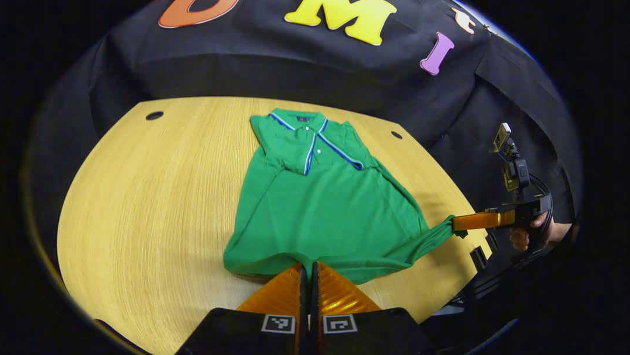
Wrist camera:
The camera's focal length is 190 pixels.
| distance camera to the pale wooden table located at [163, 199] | 20 cm |
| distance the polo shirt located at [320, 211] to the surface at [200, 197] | 18 cm |
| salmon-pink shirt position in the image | not in this picture |
